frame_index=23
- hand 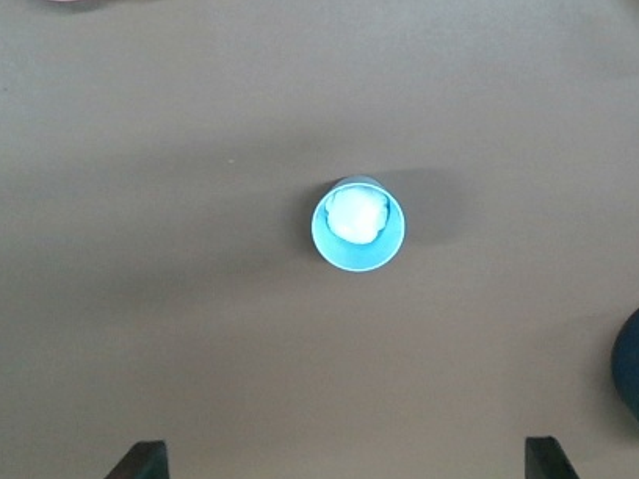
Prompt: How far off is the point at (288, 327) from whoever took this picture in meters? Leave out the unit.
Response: 0.622

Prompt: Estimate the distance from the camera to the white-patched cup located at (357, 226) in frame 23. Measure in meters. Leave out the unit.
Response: 0.567

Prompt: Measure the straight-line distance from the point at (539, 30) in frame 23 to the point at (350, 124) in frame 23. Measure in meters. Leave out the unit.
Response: 0.190

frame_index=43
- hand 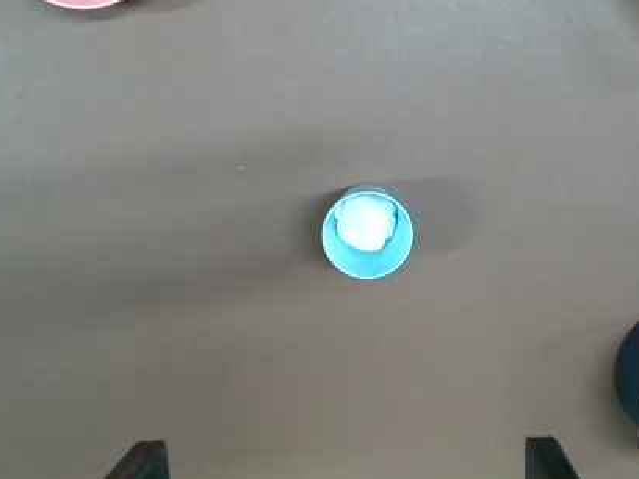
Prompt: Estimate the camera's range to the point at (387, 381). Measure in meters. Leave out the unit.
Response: 0.638

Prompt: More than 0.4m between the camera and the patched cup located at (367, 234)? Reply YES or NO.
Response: YES.

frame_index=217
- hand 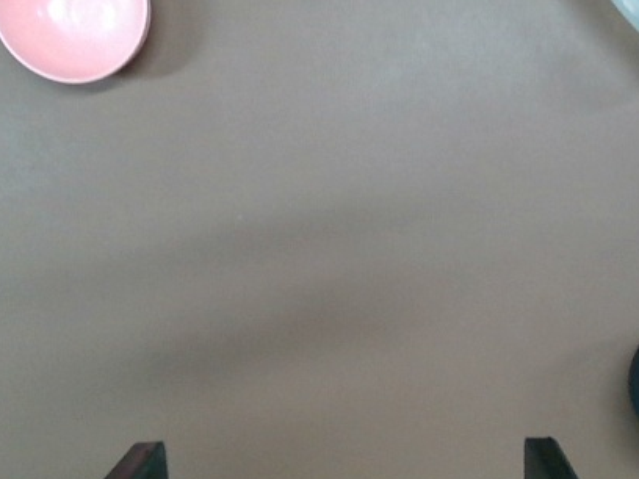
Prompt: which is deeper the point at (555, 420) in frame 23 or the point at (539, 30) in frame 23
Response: point at (555, 420) in frame 23

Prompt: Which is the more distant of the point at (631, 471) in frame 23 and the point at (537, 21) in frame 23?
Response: point at (631, 471) in frame 23

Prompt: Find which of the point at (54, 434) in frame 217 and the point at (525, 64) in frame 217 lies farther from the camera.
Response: point at (54, 434) in frame 217

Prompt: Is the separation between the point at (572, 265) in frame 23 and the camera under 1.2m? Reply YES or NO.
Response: YES.

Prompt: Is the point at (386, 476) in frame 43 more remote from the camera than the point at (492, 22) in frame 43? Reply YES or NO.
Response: YES.

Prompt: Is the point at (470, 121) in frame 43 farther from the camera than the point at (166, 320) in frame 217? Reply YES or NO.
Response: NO.

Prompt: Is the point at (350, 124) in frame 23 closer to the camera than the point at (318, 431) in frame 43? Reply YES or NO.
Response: YES.

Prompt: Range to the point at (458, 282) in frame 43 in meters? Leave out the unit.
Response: 0.601

